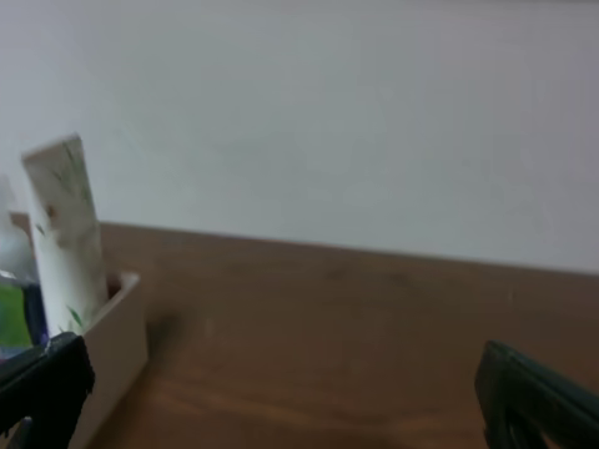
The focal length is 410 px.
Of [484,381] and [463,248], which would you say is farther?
[463,248]

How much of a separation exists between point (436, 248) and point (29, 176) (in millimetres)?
536

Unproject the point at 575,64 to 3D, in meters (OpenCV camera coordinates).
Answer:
(0.340, -0.198, 0.514)

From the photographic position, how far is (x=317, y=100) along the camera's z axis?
556mm

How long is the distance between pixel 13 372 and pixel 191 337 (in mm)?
362

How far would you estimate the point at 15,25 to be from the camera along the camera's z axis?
1.832 feet

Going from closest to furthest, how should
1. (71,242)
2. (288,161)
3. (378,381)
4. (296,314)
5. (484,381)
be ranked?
(484,381)
(71,242)
(378,381)
(296,314)
(288,161)

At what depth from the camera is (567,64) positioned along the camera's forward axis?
51.5cm

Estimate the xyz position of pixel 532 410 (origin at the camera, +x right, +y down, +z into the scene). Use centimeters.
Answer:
(4.3, 3.5, 7.8)

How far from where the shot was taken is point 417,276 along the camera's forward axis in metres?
0.573

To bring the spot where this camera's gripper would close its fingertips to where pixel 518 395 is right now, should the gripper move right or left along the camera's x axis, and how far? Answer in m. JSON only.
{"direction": "right", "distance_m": 0.048}

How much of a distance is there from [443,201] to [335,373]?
12.69 inches

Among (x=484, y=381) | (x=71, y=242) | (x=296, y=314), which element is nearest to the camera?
(x=484, y=381)

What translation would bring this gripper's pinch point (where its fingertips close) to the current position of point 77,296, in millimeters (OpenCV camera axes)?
(-158, 18, 193)

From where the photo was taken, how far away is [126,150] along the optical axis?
0.611 m

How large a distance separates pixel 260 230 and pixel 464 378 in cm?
35.7

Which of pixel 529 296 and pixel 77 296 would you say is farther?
pixel 529 296

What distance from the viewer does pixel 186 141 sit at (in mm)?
596

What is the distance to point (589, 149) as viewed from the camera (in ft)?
1.800

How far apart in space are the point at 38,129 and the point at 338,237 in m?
0.504

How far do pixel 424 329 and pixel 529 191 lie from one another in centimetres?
27.0

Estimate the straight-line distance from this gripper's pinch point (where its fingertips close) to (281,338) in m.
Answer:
0.342

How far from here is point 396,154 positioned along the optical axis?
57.3 centimetres

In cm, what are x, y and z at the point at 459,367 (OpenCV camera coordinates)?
(15.7, 14.0, 40.6)

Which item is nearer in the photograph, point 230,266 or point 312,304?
point 312,304

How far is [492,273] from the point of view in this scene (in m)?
0.593

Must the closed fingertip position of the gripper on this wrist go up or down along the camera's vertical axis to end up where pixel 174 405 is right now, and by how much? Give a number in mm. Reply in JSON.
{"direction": "down", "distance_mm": 117}
